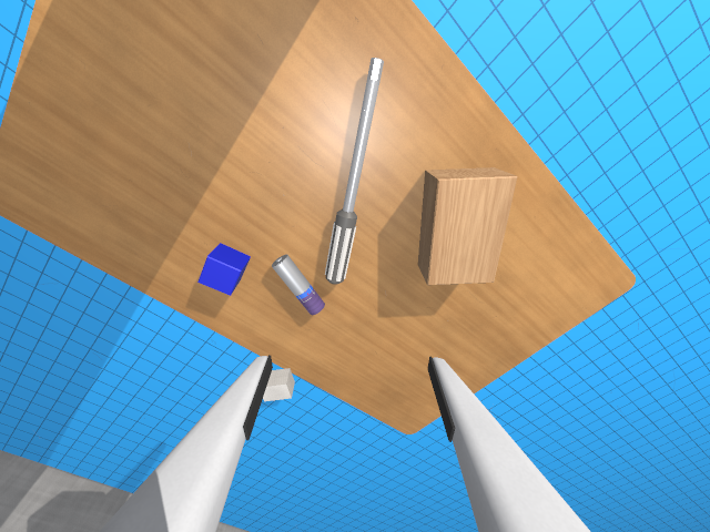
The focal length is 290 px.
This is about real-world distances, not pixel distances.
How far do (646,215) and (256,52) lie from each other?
279 mm

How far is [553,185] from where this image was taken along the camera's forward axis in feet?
0.641

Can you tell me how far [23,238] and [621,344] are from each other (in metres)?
0.491

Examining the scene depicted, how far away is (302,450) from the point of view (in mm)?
330

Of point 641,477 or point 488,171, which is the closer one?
point 488,171

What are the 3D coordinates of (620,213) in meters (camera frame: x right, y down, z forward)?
(0.190, -0.038, 0.206)

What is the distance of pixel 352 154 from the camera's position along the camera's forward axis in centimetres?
18.3

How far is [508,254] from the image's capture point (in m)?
0.219

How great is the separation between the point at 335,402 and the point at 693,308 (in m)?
0.330

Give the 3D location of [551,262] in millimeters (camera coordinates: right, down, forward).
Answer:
(152, -3, 223)

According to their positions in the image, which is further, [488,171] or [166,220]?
[166,220]

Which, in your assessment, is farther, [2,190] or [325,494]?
[325,494]

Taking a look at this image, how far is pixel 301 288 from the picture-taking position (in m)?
0.212

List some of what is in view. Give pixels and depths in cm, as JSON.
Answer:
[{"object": "battery", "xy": [298, 284], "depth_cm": 21.1}, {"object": "screwdriver", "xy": [347, 215], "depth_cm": 18.8}, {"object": "cube", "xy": [223, 268], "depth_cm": 19.3}, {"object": "block", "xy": [464, 224], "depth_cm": 17.4}]

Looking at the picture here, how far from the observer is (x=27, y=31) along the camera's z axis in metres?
0.151

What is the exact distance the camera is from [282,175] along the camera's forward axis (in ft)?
0.617

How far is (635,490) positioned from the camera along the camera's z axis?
392 mm

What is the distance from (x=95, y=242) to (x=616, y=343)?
0.437 meters
